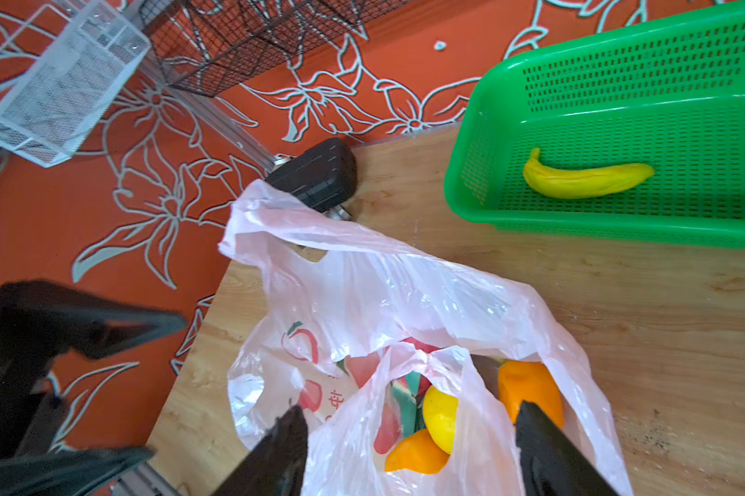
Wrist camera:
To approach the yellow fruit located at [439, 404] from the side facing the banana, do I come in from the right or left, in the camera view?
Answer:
Right
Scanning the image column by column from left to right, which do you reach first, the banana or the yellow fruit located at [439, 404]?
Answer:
The yellow fruit
